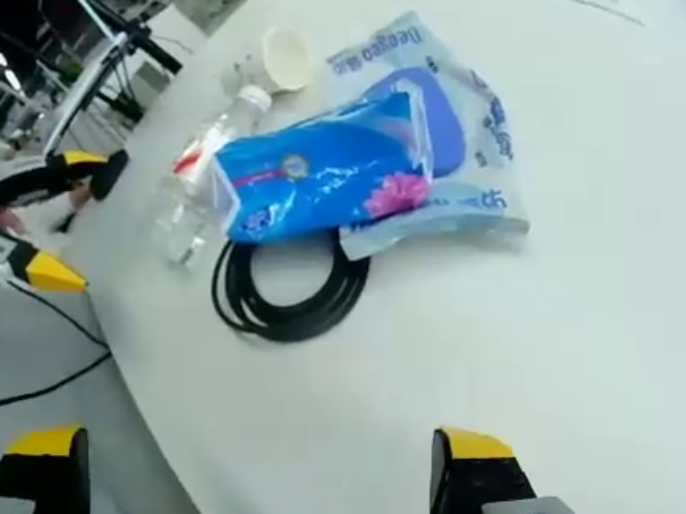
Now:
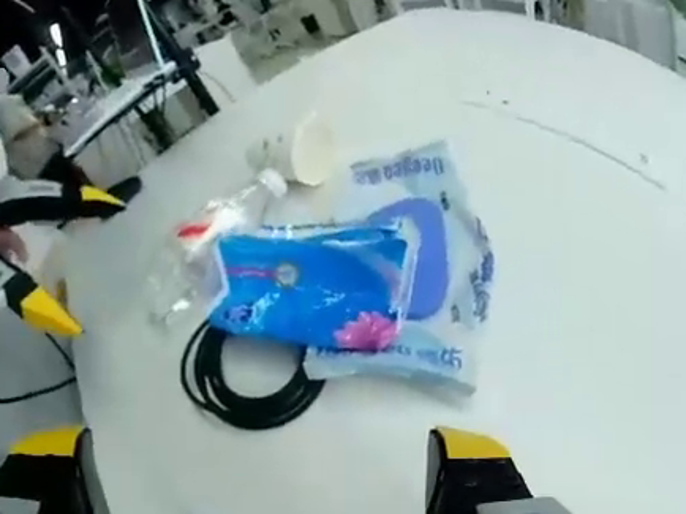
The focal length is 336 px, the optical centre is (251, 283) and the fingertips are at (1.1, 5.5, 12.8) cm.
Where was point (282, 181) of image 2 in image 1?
[264, 94]
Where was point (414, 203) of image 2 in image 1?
[402, 72]
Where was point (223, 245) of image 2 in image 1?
[222, 157]
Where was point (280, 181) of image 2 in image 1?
[262, 94]
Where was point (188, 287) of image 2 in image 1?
[200, 222]
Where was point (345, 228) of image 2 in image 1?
[341, 108]
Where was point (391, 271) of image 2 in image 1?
[401, 128]
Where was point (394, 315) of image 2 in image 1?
[419, 170]
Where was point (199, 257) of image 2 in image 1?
[201, 187]
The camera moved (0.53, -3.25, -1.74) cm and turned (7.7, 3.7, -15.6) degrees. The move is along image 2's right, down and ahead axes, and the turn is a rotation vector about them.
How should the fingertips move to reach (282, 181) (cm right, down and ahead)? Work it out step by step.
Match in image 1: (264, 94)
Lens distortion: too large to triangulate
Depth: about 31.1 cm
Right of the camera: about 2.9 cm
Down from the camera: about -9.9 cm
From the fingertips = (right, down, depth) - fingertips = (2.9, -9.9, 31.1) - (1.1, 5.5, 12.8) = (1.8, -15.4, 18.3) cm
Is that point where the fingertips would close? no
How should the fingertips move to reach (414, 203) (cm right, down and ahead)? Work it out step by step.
Match in image 1: (402, 72)
Lens distortion: too large to triangulate
Depth: about 24.7 cm
Right of the camera: about 13.4 cm
Down from the camera: about -6.6 cm
From the fingertips = (right, down, depth) - fingertips = (13.4, -6.6, 24.7) - (1.1, 5.5, 12.8) = (12.3, -12.1, 11.9) cm
Is that point where the fingertips would close? no
